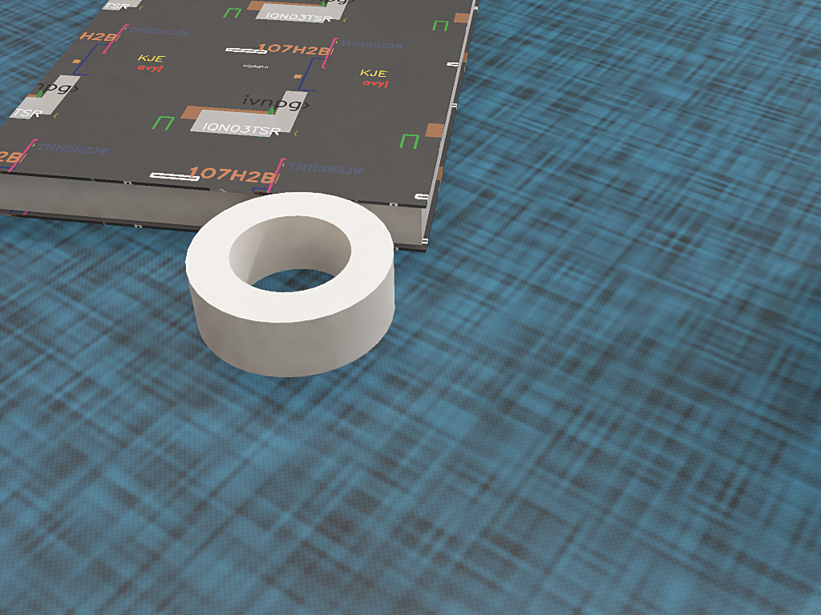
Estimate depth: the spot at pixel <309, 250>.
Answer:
about 27.5 cm
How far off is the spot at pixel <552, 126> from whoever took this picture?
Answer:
about 33.5 cm
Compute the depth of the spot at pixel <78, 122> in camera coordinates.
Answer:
about 30.7 cm
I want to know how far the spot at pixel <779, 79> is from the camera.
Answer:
about 35.9 cm
